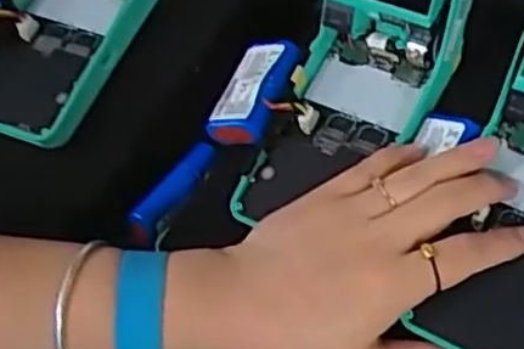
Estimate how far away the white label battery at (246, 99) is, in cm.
43.8
